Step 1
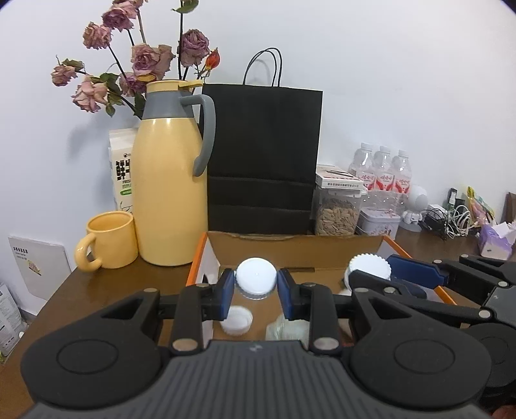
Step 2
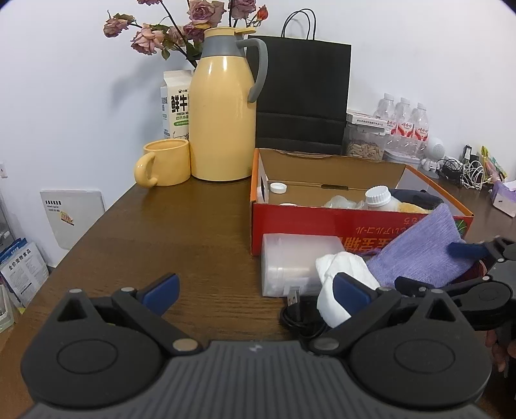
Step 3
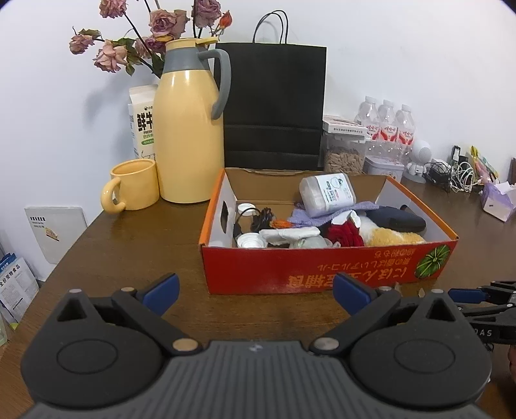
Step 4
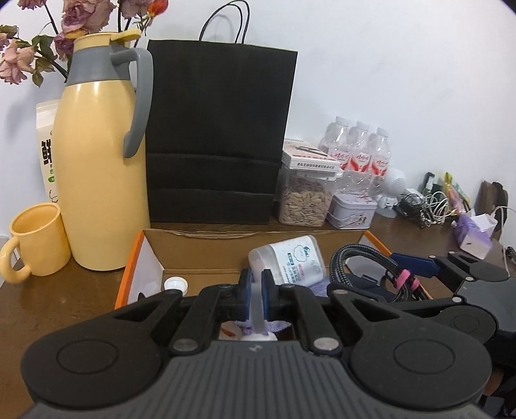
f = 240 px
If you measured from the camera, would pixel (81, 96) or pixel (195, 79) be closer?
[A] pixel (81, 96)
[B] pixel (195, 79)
[A]
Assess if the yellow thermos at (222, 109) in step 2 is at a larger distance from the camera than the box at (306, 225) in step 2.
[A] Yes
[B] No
[A]
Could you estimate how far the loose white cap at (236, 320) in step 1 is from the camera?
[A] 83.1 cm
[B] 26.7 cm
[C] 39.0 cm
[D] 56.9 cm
[B]
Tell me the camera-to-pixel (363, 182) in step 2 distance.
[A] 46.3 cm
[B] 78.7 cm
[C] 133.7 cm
[A]
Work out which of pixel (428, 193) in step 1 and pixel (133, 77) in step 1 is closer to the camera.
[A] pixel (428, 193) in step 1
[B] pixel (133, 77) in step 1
[B]
